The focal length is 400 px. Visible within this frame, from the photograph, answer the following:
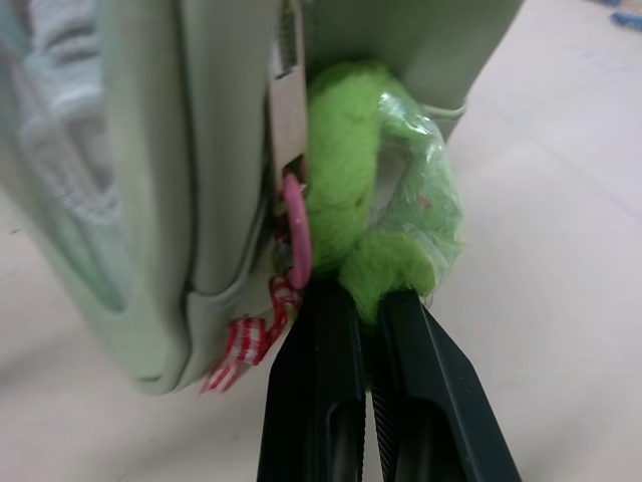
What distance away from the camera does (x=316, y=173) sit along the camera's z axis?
76mm

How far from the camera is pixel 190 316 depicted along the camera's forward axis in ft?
0.23

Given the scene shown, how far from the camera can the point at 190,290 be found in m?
0.07

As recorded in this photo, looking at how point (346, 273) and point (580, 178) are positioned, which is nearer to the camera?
point (346, 273)

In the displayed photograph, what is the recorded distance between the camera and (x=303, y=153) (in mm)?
72

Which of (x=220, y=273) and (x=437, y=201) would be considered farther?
(x=437, y=201)

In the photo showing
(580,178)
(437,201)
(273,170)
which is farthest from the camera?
(580,178)

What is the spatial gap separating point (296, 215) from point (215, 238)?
1.5 cm

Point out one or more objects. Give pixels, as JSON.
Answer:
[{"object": "green plush keychain", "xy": [374, 215]}]

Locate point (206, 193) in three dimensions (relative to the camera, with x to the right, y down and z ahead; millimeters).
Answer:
(-17, -7, 60)

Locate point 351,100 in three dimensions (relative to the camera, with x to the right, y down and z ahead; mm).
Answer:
(8, -30, 84)

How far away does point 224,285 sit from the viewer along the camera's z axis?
71mm

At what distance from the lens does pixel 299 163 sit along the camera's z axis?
73mm

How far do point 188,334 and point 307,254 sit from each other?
28 millimetres

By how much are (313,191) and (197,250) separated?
2.5 centimetres

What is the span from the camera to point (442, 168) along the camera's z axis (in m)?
0.09

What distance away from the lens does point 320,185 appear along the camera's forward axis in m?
0.08

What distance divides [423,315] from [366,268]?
0.01 meters
